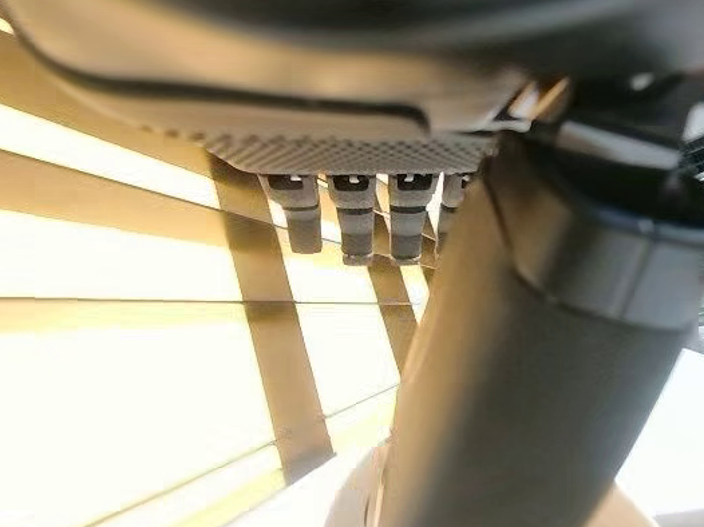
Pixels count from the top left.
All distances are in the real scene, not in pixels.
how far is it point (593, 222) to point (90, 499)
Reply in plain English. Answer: About 23.2 inches apart.
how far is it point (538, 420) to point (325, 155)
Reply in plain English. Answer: About 2.3 inches apart.
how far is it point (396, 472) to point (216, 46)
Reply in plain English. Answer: About 3.0 inches apart.
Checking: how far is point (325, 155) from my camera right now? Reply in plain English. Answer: Maybe 3.1 inches.
